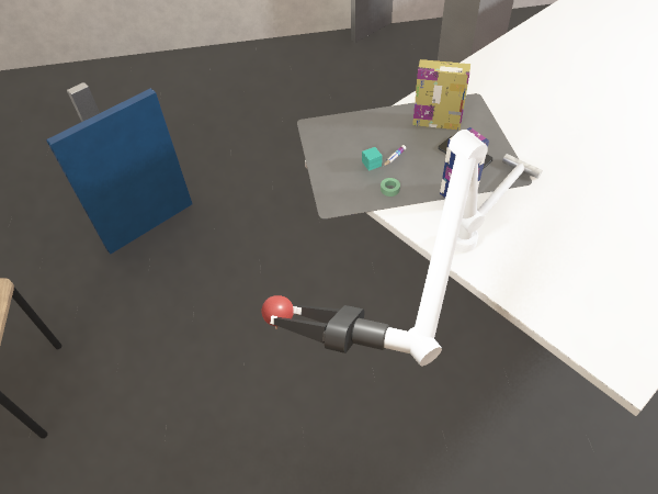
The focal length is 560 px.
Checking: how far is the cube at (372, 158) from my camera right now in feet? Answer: 5.2 ft.
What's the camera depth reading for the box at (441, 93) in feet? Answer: 5.4 ft.
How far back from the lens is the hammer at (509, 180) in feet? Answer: 5.1 ft.
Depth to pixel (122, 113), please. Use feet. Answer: 7.5 ft.
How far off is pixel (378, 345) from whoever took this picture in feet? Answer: 3.6 ft.
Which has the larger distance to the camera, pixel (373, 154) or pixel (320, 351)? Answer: Pixel (320, 351).
